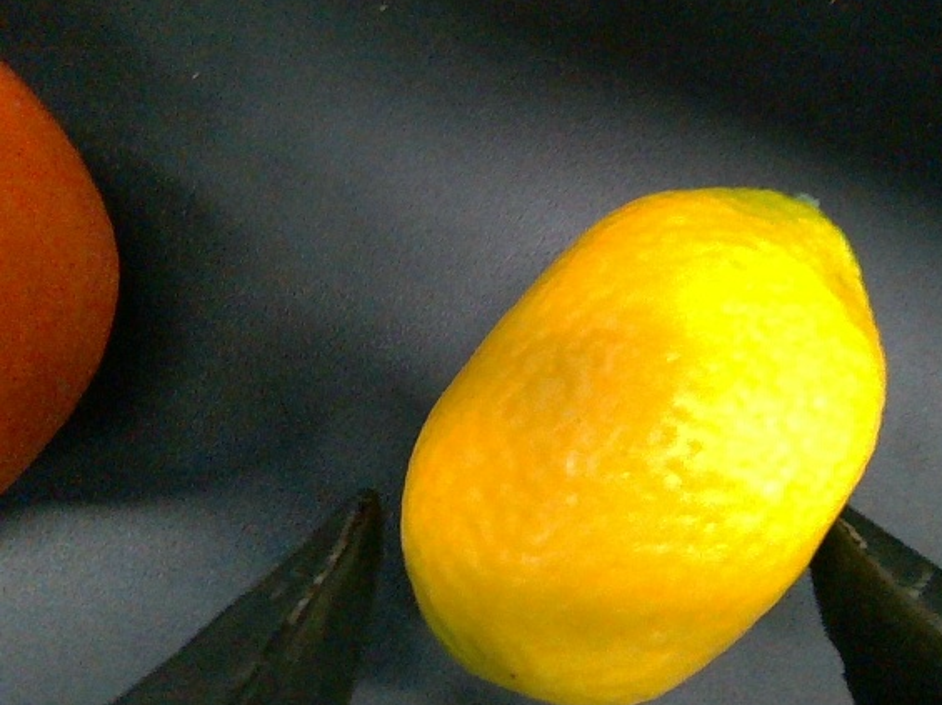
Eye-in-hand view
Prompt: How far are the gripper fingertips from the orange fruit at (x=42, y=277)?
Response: 3.3 inches

